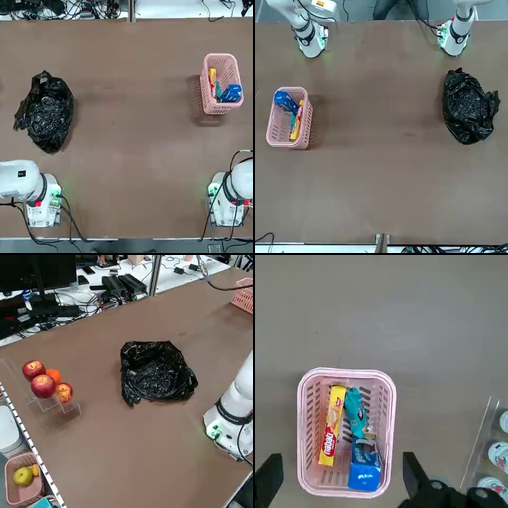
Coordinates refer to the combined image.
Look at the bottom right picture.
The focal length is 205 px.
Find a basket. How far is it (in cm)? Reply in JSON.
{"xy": [347, 371], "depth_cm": 40.4}
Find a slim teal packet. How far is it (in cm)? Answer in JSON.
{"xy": [356, 413], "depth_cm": 52.0}
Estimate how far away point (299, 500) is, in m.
0.61
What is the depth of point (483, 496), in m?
0.09
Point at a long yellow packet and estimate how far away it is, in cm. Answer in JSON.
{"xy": [330, 426], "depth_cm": 47.8}
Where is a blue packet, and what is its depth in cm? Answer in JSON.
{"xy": [363, 472], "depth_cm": 40.2}
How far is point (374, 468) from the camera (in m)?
0.40
